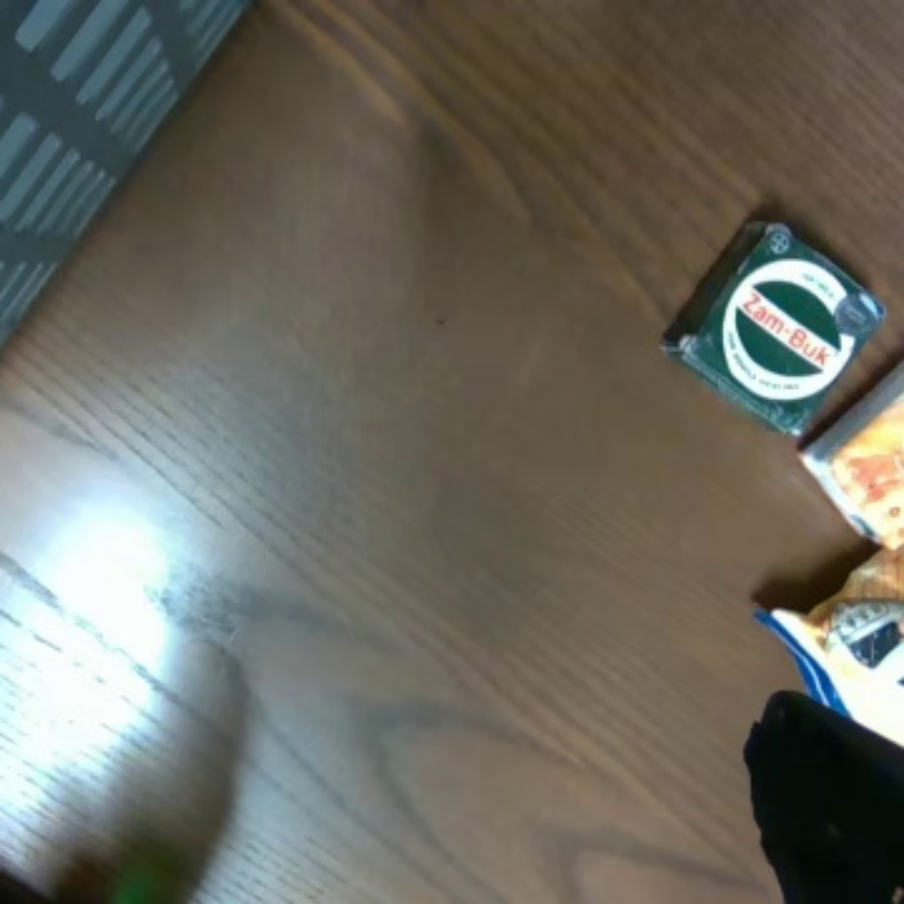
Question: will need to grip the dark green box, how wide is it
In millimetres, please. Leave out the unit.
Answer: 65

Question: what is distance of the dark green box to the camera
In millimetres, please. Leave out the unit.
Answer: 327

